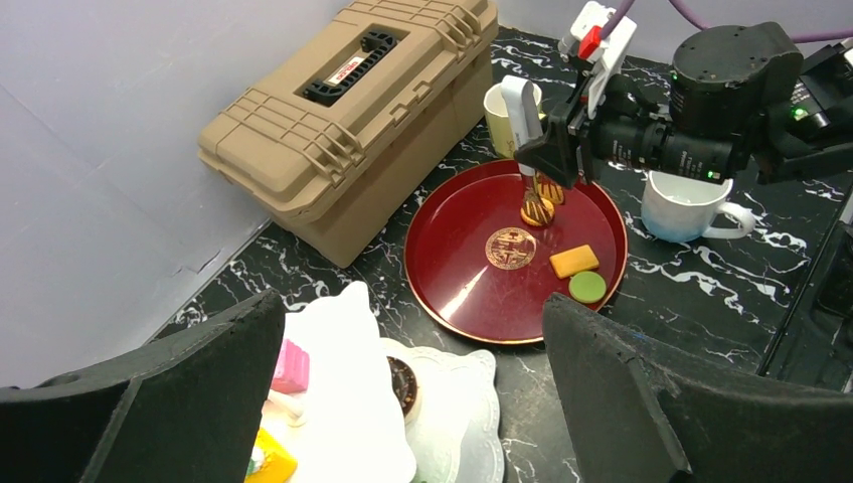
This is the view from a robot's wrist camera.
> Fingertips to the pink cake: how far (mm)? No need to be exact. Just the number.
183
